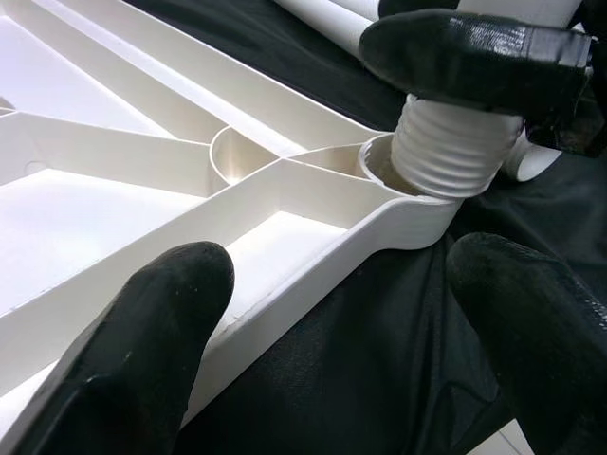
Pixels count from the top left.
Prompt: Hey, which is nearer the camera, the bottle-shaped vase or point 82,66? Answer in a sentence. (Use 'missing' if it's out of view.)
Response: missing

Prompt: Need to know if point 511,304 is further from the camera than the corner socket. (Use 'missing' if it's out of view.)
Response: no

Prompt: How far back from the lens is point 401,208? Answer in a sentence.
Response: The camera depth at point 401,208 is 16.6 cm.

